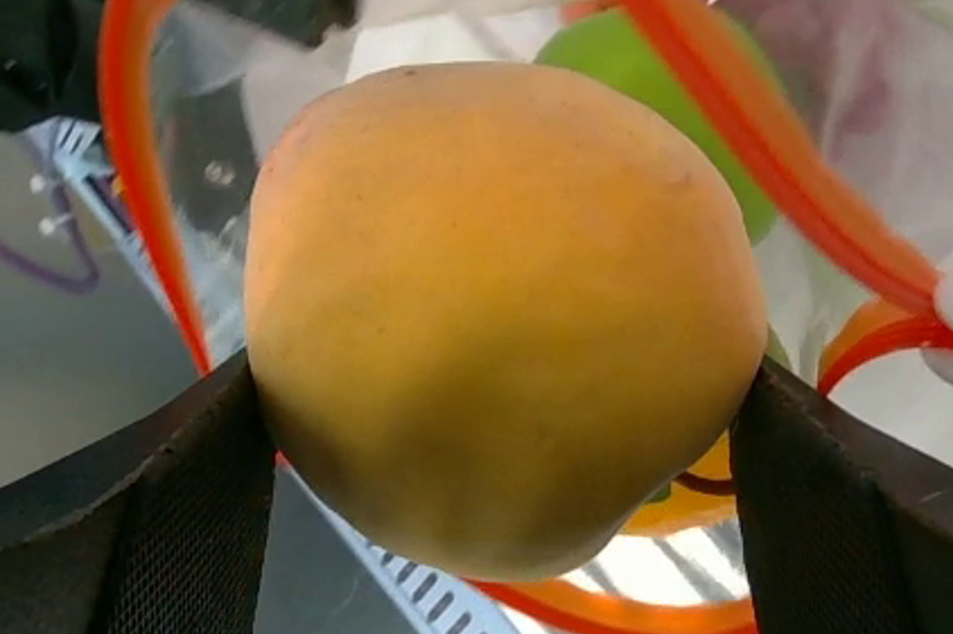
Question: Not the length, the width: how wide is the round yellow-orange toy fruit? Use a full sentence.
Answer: The breadth of the round yellow-orange toy fruit is about 7.4cm.

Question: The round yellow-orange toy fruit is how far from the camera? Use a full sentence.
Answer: Seen from the camera, the round yellow-orange toy fruit lies at a depth of 10.9cm.

